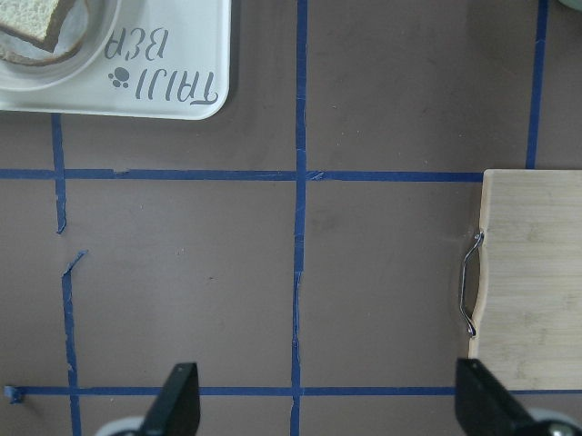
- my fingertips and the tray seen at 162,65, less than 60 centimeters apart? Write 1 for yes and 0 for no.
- 1
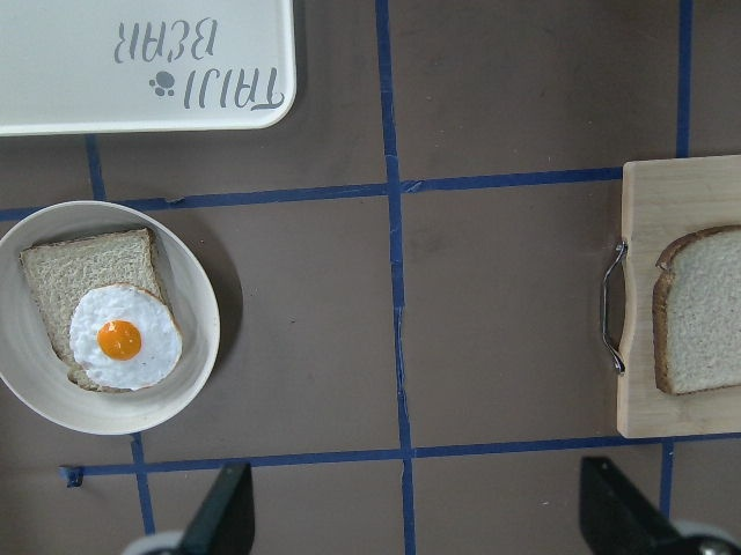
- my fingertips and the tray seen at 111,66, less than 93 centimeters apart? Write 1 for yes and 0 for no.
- 1
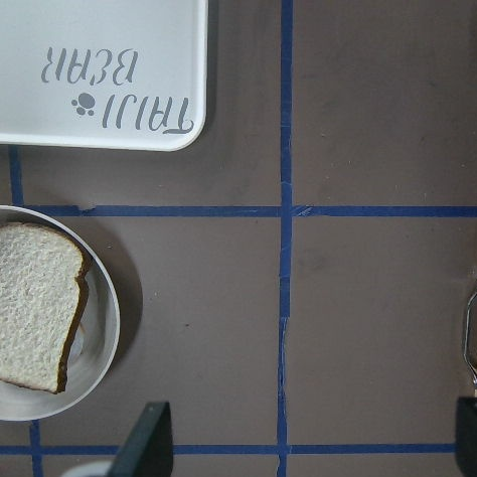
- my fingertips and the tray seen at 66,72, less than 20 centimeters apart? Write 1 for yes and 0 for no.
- 0
